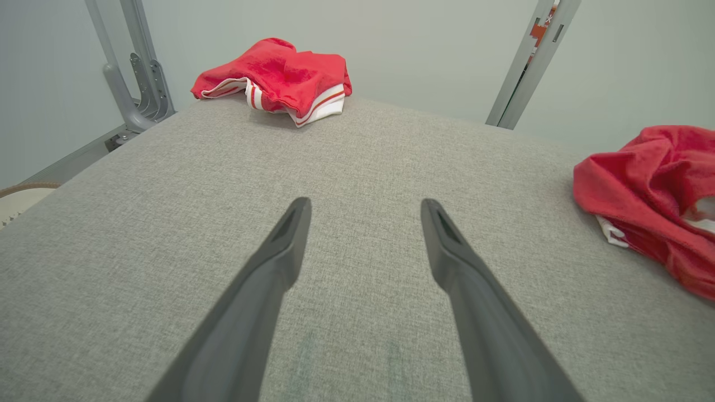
point (337, 252) camera range:
7.7 in
point (301, 324) camera range:
6.3 in
point (388, 15) camera range:
23.8 in
point (269, 278) camera range:
2.8 in
point (164, 230) camera range:
7.7 in
point (194, 206) camera range:
8.5 in
point (495, 61) depth:
24.2 in
